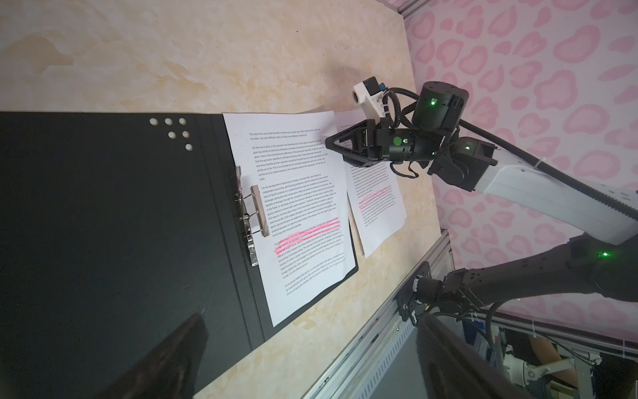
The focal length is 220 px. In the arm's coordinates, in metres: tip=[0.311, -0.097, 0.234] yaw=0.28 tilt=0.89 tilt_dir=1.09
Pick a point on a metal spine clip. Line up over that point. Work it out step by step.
Metal spine clip: at (260, 212)
Where the gripper would land: (184, 266)
Gap right in the image ≈ 0.083 m
Gap up in the image ≈ 0.061 m
Image right, in the arm's axes = (cos(yaw), sin(yaw)) = (cos(0.28), sin(0.28)) = (0.961, 0.276)
Image up, in the arm's axes = (-sin(yaw), cos(yaw)) = (-0.276, 0.961)
Move = gap right × image right + gap up × image up = 0.083 × (0.961, 0.276) + 0.061 × (-0.276, 0.961) = (0.063, 0.082) m
Goal = tip + move = (0.311, -0.097) + (0.063, 0.082) = (0.374, -0.015) m
Length of the move = √(0.063² + 0.082²) = 0.103 m
Lined up before the move (within 0.02 m)? 0.103 ≥ 0.02, so no
